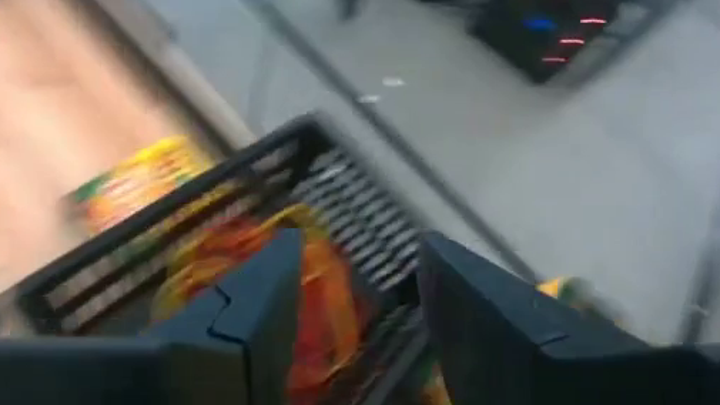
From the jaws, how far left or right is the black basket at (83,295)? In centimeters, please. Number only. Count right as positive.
-10.3

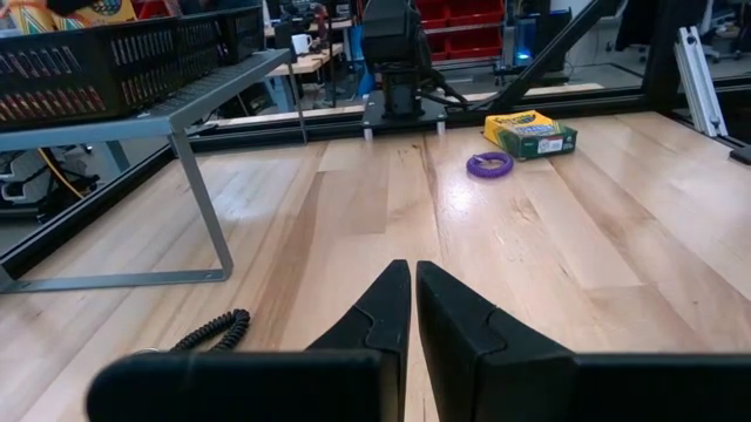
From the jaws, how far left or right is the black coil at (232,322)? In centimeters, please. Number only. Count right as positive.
-11.1

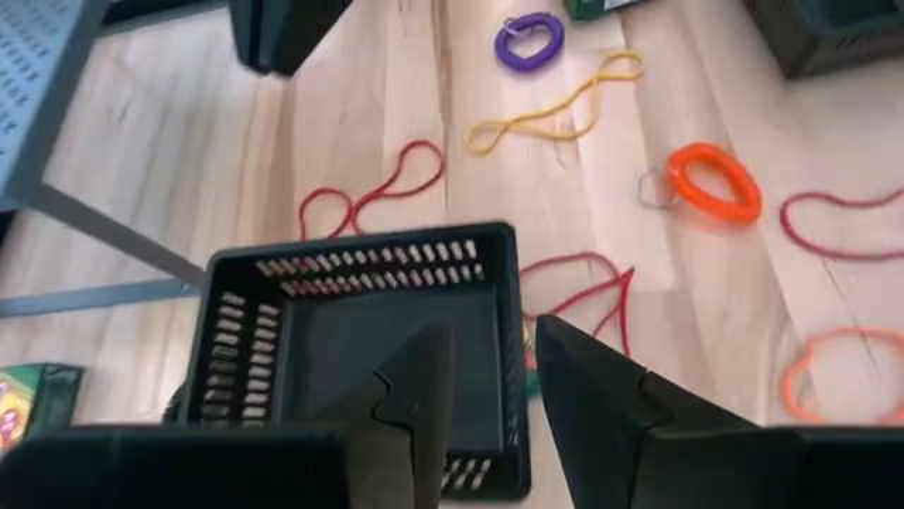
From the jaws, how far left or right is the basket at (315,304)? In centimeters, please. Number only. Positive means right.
-9.4

